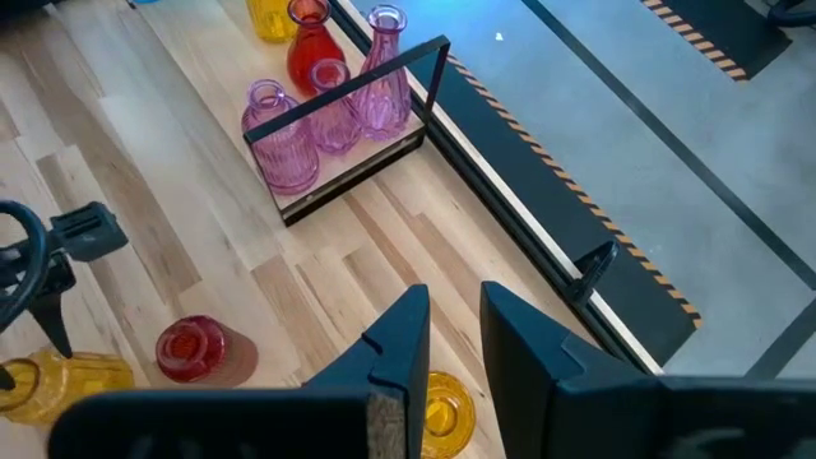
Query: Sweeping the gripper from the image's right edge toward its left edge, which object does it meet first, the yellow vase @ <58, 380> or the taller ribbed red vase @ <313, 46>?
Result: The taller ribbed red vase
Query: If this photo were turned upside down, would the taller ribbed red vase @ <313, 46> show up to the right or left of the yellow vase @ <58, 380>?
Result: Left
